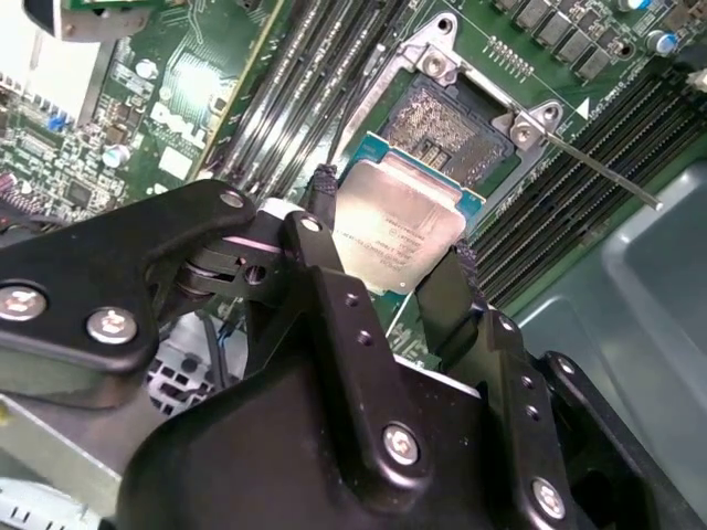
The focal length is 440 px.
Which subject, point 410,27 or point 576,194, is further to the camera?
point 576,194

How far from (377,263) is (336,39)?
0.295ft

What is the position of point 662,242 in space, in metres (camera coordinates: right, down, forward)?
(0.130, -0.009, 0.181)

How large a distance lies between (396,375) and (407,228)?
77mm

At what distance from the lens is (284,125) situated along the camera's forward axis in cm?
18.8

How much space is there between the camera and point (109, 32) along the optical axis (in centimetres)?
13.9

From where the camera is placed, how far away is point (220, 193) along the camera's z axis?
10.4 cm

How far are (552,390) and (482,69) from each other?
0.126 m

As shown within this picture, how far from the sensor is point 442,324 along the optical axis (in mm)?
136

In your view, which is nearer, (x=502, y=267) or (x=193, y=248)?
(x=193, y=248)

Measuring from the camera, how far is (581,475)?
0.093 metres

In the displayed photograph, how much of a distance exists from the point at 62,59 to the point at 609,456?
227 mm

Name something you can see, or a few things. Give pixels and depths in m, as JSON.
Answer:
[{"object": "cpu", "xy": [409, 237], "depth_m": 0.146}]

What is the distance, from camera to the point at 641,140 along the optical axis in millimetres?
178

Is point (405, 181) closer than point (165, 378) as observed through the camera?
Yes

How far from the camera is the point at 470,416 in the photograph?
0.281ft

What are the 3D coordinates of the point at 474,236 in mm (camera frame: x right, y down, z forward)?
(59, -12, 209)

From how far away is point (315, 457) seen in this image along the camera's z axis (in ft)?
0.201
